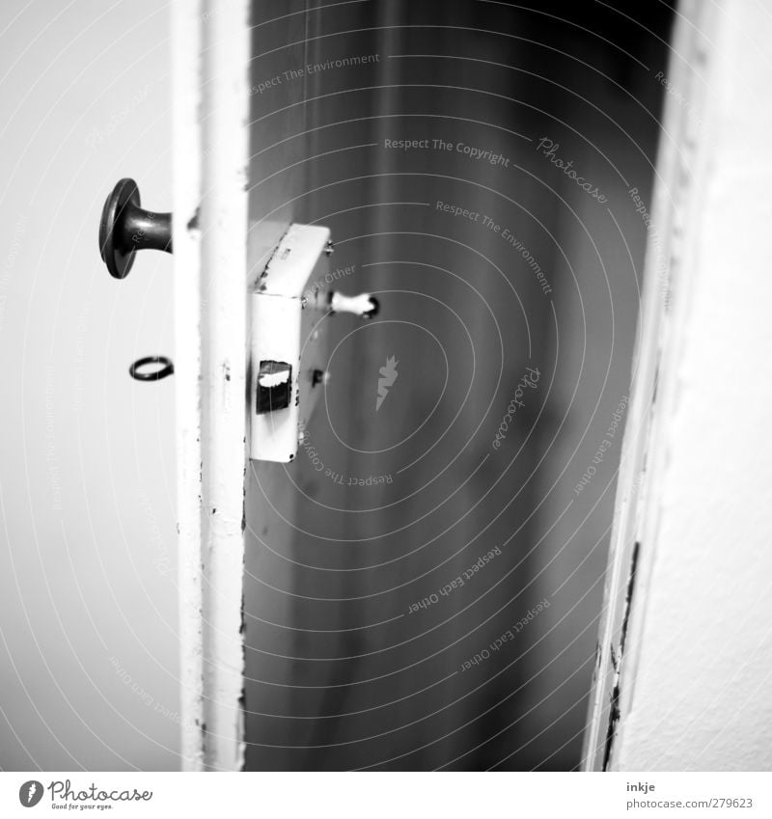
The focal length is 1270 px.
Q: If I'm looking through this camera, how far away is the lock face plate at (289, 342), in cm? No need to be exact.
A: Roughly 73 cm
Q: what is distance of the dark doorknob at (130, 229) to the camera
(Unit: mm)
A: Roughly 728 mm
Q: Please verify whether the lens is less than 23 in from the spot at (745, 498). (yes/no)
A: No
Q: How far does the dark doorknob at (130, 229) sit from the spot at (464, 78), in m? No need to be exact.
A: Roughly 0.39 m
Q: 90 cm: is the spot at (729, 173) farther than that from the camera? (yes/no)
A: No
